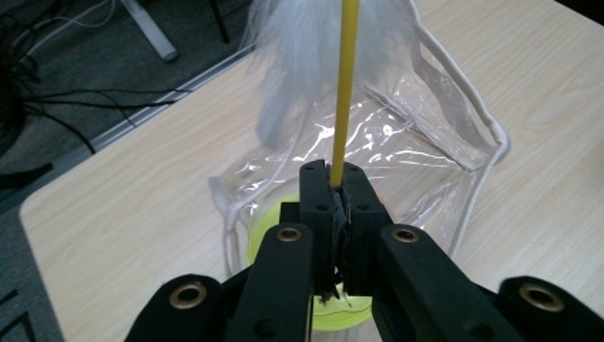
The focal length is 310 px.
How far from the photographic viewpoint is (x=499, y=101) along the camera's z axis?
411 millimetres

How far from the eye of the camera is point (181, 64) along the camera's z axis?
1.336 metres

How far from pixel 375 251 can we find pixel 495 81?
1.469 ft

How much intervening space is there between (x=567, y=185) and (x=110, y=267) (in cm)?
54.7

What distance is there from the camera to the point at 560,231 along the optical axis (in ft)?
1.116

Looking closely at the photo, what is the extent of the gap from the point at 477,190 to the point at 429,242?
13.44 inches

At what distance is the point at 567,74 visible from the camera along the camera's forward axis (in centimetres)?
42.3

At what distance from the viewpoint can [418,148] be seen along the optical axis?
0.390m

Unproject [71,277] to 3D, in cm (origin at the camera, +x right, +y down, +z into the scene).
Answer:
(-27.1, 12.4, 36.0)

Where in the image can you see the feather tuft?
(314, 50)

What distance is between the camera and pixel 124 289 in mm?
350

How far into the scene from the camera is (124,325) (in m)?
0.334

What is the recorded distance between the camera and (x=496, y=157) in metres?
0.376

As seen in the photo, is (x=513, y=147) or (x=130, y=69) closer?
(x=513, y=147)

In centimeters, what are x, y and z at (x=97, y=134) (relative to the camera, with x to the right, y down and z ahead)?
(-81.4, -14.6, 122.2)

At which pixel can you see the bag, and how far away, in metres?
[399,150], 0.392 metres

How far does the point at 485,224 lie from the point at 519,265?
0.052m

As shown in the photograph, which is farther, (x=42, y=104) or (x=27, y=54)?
(x=27, y=54)

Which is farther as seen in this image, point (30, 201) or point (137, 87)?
point (137, 87)
